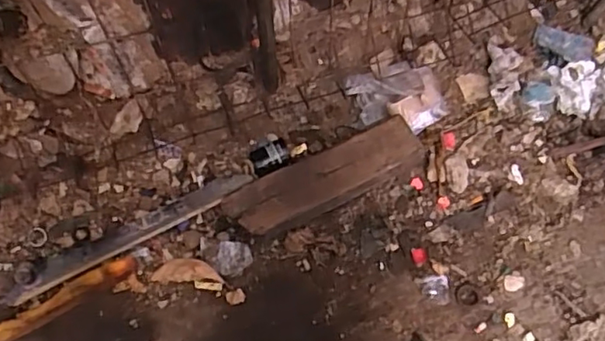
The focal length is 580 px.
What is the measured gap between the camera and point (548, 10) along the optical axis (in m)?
1.30

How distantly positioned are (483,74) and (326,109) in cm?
38.2

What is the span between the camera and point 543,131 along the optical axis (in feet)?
4.53

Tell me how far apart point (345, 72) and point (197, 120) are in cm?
35.5

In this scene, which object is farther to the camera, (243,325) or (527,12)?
(527,12)

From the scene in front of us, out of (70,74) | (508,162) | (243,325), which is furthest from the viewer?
(508,162)

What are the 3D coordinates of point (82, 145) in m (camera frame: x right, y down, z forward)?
(-0.473, -0.053, 1.234)

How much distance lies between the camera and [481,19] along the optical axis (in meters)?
1.36

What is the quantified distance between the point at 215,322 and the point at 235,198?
0.26m

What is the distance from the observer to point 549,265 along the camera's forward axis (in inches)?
50.70

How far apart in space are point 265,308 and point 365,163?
0.38 meters

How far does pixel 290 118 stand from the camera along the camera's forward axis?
135.1 centimetres

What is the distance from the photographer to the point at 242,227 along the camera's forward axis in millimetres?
1268

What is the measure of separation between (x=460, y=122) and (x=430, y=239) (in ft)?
0.94

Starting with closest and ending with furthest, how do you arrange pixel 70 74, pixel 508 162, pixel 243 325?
1. pixel 70 74
2. pixel 243 325
3. pixel 508 162

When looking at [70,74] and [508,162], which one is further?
[508,162]

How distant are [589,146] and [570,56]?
0.22 meters

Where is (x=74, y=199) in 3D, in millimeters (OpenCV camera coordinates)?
(-499, 63, 1258)

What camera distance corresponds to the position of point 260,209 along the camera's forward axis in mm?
1240

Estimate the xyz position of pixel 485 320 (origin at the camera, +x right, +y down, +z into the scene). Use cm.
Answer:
(38.1, 31.3, 124.6)

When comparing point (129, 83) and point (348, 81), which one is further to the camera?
point (348, 81)

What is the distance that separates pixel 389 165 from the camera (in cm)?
126.0

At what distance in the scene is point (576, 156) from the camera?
137.1 centimetres
